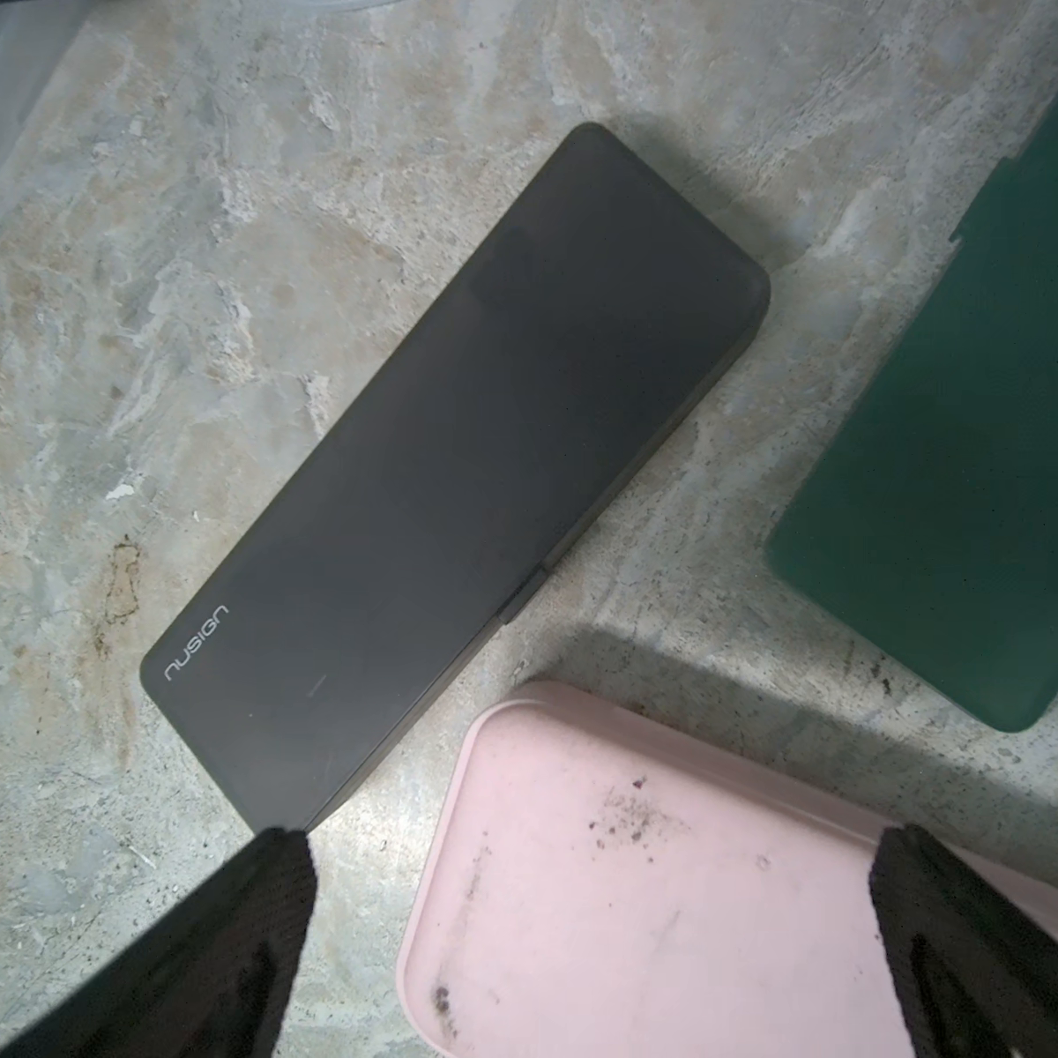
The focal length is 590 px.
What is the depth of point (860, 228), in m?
0.166
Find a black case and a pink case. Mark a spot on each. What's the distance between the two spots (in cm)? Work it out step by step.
Black case: pixel (599, 310), depth ≈ 15.7 cm
Pink case: pixel (646, 905), depth ≈ 14.1 cm
Offset in the image plane ≈ 13.8 cm
Depth offset = 15.7 − 14.1 = 1.6 cm
Total distance = √(offset in the image plane² + depth offset²) = √(13.8² + 1.6²) = 13.9 cm
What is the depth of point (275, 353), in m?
0.198
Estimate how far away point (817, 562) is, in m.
0.145
